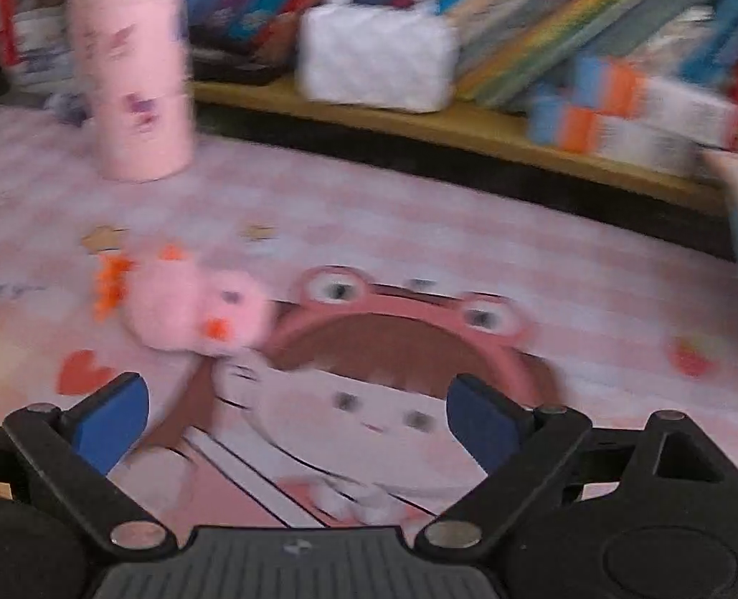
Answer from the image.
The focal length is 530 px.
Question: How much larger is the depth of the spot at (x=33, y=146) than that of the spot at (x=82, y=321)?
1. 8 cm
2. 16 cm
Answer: 2.

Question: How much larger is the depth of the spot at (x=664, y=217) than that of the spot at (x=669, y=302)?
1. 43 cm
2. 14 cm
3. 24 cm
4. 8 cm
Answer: 4.

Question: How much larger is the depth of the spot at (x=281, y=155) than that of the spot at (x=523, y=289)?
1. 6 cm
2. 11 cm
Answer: 2.

